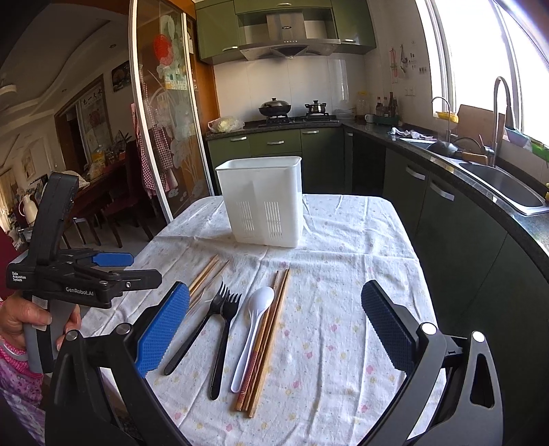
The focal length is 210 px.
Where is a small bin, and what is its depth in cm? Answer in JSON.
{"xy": [261, 191], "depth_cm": 34.7}
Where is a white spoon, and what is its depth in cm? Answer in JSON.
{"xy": [261, 297], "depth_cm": 29.1}
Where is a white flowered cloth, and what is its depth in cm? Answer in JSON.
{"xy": [332, 380], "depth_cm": 18.2}
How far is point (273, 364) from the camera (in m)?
0.211
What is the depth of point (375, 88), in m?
1.717
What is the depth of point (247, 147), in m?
1.867
